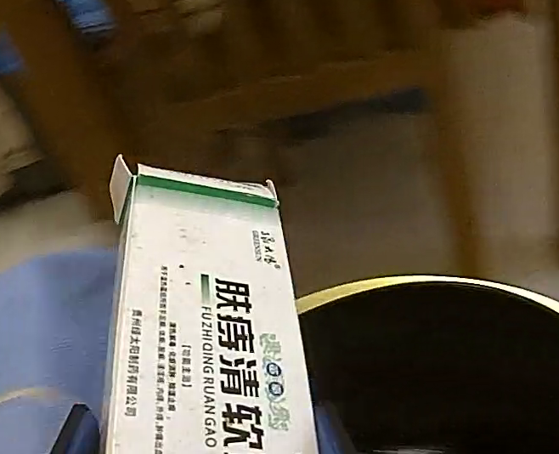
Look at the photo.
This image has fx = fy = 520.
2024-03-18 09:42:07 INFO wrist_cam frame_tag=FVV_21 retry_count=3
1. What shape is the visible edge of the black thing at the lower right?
Curved, like part of a circle
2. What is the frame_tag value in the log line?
FVV_21
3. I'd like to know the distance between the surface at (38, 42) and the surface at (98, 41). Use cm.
9.6
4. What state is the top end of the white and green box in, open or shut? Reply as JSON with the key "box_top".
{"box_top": "open"}
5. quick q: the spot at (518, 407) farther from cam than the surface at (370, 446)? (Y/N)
N
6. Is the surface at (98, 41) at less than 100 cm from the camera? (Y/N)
Y
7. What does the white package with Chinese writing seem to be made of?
It seems to be made of thin cardboard.
